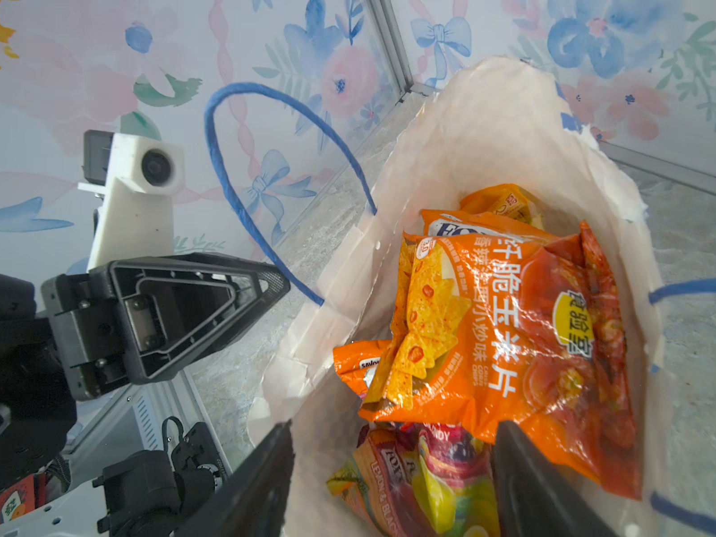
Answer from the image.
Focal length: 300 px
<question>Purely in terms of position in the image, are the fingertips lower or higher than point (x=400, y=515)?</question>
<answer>higher</answer>
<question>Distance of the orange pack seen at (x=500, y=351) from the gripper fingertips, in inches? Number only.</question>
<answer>3.6</answer>
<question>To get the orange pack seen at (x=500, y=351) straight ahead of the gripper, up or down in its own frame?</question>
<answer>down</answer>
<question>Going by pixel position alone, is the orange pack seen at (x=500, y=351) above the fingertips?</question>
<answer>yes</answer>
